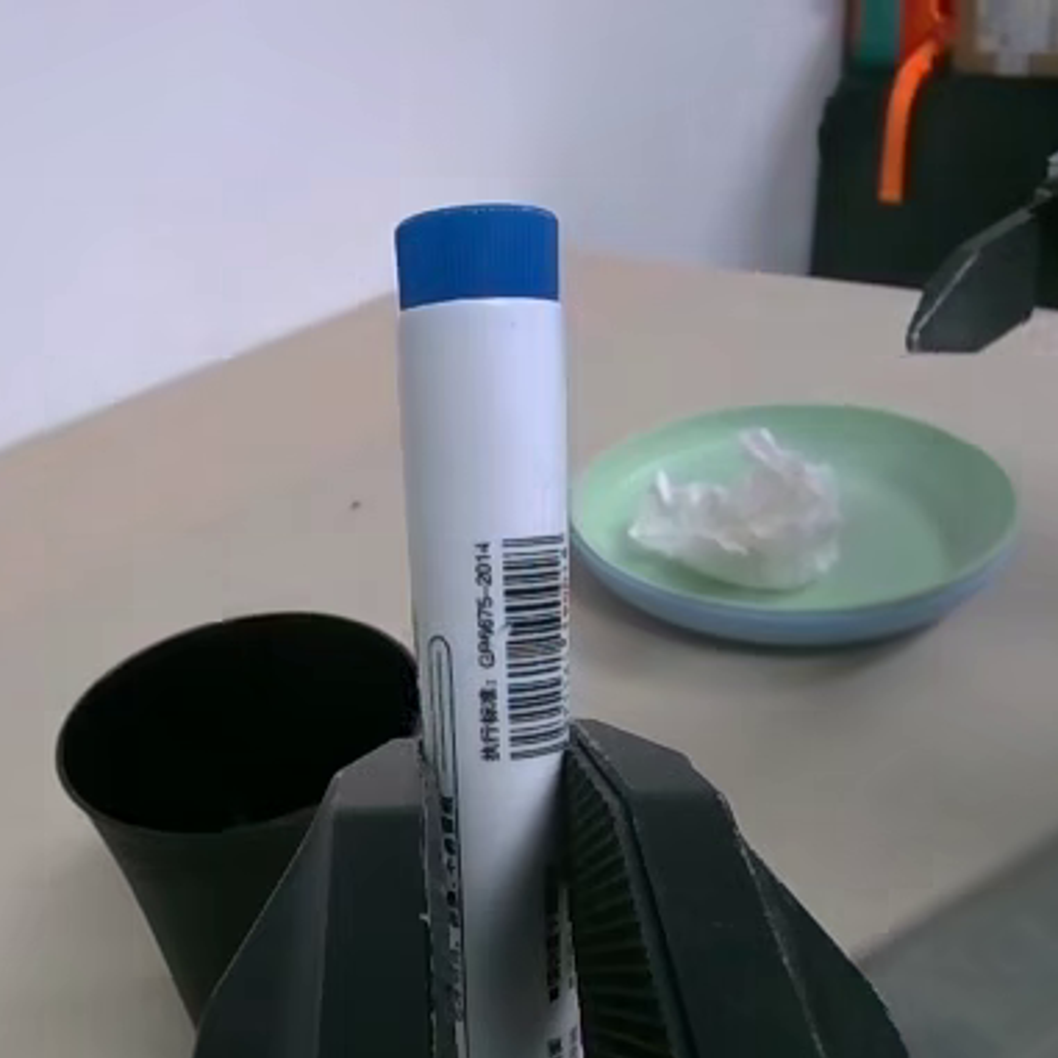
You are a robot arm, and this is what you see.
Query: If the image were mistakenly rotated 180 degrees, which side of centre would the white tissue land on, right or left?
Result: left
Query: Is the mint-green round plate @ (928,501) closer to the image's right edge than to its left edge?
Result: yes
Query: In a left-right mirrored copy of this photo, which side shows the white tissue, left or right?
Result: left
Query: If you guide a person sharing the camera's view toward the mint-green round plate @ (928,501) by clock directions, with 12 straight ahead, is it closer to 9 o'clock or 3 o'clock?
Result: 3 o'clock
